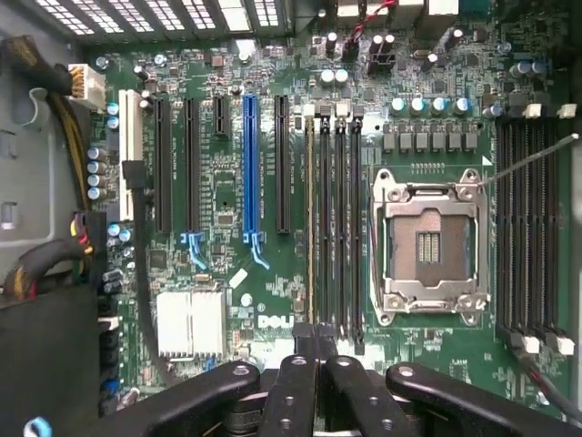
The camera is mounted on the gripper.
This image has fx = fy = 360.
The depth of the spot at 216,156 is 24.2 cm.
The spot at 445,144 has a depth from the camera of 23.1 cm.
The ram near 310,227 sits 23.7 cm from the camera.
In this photo, of the motherboard near 228,183 and the spot at 79,249, the more distant one is the motherboard near 228,183.
When the spot at 514,38 and the spot at 22,119 are compared by camera distance, the farther is the spot at 514,38.
The estimated depth of the spot at 304,225 from the camera is 23.8 cm.
